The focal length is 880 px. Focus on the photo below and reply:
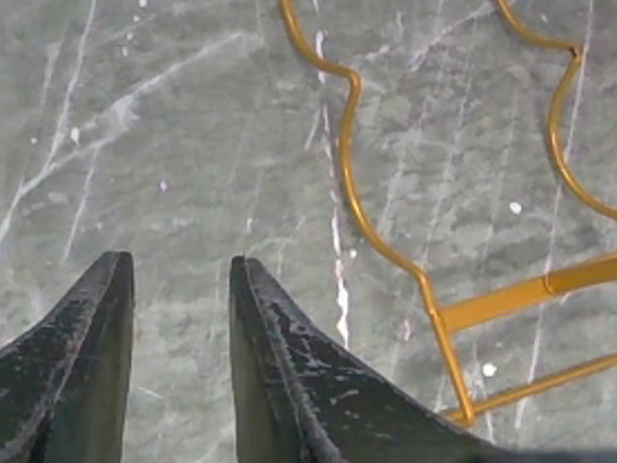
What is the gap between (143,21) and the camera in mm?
429

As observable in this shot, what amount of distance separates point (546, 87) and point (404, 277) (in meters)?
0.17

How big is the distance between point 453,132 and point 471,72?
1.67 inches

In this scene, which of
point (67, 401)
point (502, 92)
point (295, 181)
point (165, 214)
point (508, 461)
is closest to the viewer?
point (508, 461)

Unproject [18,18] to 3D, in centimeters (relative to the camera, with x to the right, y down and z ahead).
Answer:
(-13.8, -10.2, 39.8)

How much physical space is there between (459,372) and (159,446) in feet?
0.53

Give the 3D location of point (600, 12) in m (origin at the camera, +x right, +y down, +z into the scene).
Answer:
(0.187, -0.143, 0.582)

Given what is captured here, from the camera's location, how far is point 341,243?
45.3cm

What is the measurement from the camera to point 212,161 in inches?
16.91

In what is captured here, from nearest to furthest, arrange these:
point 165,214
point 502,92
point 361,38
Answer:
point 165,214, point 361,38, point 502,92

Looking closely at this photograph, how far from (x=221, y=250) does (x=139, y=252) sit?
0.04 meters

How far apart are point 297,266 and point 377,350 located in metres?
0.06

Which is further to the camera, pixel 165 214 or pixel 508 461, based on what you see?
pixel 165 214

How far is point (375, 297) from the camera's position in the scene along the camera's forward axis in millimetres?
456

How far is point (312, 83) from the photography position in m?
0.47

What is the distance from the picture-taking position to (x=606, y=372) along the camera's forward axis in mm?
515

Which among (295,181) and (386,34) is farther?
(386,34)

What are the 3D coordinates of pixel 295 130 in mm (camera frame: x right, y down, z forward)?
(-8, -53, 455)

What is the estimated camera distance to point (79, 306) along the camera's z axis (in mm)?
119

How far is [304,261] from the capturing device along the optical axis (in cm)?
44.2

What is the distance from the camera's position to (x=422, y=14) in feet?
1.68

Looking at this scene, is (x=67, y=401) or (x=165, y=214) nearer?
(x=67, y=401)

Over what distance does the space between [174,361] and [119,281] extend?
0.894ft
